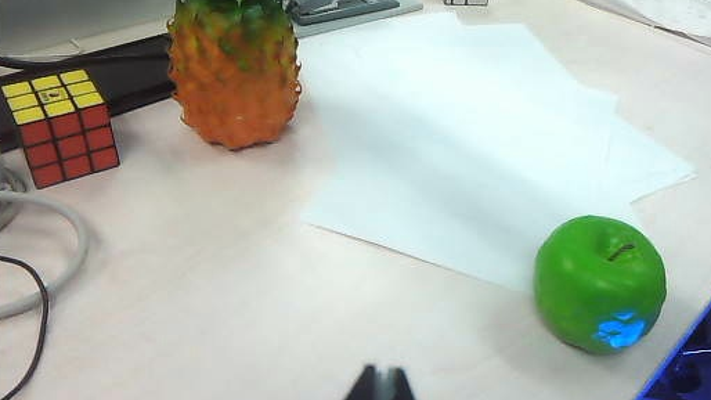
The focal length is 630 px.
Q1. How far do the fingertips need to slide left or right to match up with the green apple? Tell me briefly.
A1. Roughly 97 millimetres right for the green apple.

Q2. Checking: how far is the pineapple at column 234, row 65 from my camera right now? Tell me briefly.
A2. I'd say 468 millimetres.

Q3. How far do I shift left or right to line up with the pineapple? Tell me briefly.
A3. 151 millimetres left.

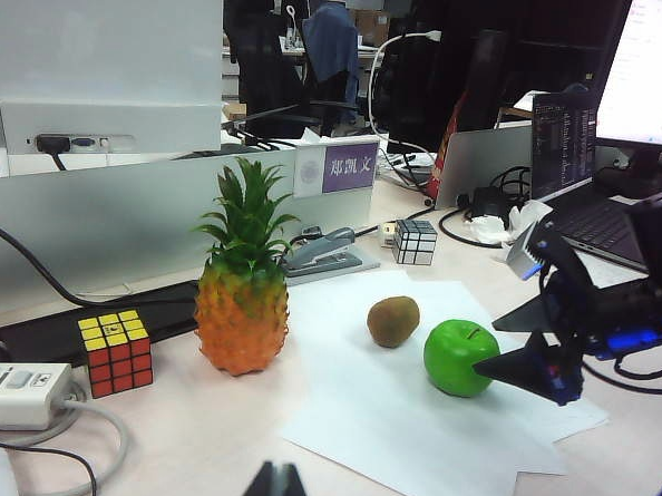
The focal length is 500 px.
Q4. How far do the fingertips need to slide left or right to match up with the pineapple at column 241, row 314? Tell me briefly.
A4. Roughly 81 millimetres left for the pineapple.

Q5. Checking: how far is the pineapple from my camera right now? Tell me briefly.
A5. I'd say 504 millimetres.

